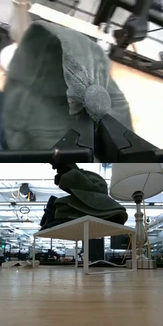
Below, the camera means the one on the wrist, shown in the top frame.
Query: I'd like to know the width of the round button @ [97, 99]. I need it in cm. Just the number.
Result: 1.5
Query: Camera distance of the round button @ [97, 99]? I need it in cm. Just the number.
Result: 9.3
